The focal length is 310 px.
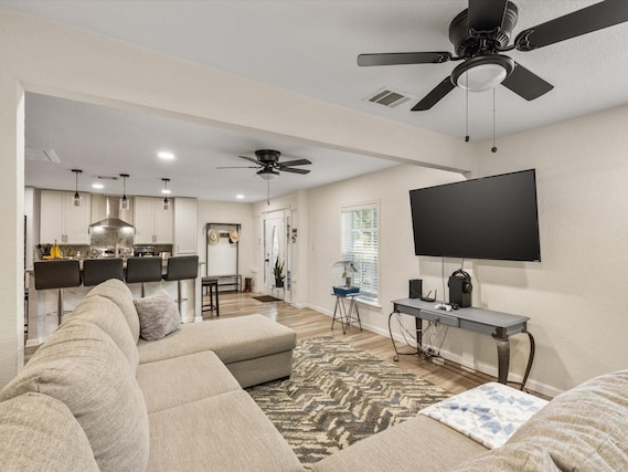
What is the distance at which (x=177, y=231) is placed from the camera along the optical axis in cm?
767

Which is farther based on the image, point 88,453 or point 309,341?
point 309,341

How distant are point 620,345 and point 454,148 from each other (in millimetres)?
2199

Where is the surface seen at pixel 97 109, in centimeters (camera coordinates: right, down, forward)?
(-172, -100, 258)

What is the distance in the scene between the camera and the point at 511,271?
306 cm

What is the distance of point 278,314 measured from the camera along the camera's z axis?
605cm

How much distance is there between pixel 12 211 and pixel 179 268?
11.2ft

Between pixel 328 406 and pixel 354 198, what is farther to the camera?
pixel 354 198

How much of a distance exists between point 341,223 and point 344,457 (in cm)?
442

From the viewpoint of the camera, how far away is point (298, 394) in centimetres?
290

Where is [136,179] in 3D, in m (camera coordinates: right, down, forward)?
(-3.01, -0.96, 5.47)

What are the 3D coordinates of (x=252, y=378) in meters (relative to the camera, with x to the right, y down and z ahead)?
(-0.56, 1.32, 2.92)

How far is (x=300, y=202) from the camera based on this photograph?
649 cm

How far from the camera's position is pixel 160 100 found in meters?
1.87

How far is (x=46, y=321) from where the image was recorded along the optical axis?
14.0 ft

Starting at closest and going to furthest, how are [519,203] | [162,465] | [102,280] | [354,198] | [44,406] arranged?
1. [44,406]
2. [162,465]
3. [519,203]
4. [102,280]
5. [354,198]

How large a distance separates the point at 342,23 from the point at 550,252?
2.68m

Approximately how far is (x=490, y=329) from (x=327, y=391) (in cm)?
159

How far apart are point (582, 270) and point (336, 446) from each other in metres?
2.49

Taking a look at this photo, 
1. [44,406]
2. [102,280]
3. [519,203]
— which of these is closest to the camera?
[44,406]

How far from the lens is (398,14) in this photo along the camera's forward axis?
1491mm

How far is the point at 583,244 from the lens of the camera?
2582mm

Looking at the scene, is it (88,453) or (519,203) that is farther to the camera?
(519,203)
